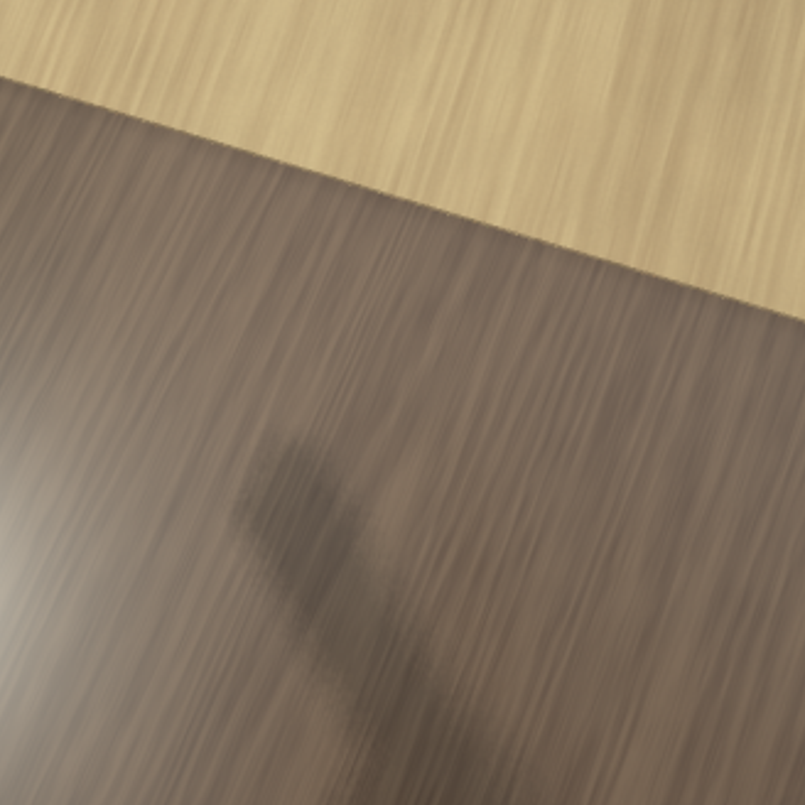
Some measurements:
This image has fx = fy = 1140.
Find the left/right offset of the spot at (639,13) relative to the tips of the gripper.
Answer: For the spot at (639,13): 7.0 cm to the right.
If the jaws kept going straight ahead, would they pass within 3 cm of the spot at (224,258)?
Answer: no
The spot at (639,13): still ahead of the fingertips after they advance 20 cm in the direction they face?
Answer: no
